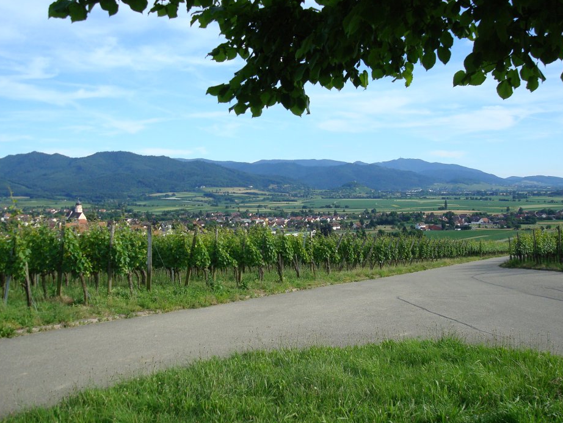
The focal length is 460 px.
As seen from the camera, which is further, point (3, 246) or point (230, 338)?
point (3, 246)

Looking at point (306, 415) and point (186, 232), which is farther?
point (186, 232)

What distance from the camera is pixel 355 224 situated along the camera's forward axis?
58875mm

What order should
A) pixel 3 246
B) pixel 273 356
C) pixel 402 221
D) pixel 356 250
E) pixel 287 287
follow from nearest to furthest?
1. pixel 273 356
2. pixel 3 246
3. pixel 287 287
4. pixel 356 250
5. pixel 402 221

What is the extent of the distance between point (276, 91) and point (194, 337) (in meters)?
5.04

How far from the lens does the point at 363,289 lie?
1442cm

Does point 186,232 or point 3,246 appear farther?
point 186,232

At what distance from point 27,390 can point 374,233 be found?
47.4 metres

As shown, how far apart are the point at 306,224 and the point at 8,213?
16.0 metres

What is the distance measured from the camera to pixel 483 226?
71.6 meters

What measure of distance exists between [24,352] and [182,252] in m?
8.75

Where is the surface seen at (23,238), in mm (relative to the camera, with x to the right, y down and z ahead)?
(-5893, 621, 10728)

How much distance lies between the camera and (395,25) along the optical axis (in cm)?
311

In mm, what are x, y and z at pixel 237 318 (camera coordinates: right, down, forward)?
(-887, 2142, 9330)

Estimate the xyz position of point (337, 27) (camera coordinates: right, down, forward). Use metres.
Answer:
(0.41, -1.34, 3.34)

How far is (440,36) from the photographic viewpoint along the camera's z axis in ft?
11.8

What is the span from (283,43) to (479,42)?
1.49 m

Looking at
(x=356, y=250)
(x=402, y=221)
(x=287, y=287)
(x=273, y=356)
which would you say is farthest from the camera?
(x=402, y=221)

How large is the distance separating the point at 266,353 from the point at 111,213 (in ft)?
69.8

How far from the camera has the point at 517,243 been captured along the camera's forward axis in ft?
106

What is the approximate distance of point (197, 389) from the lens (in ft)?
14.6

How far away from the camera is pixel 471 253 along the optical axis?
54357 mm

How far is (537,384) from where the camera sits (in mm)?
4226
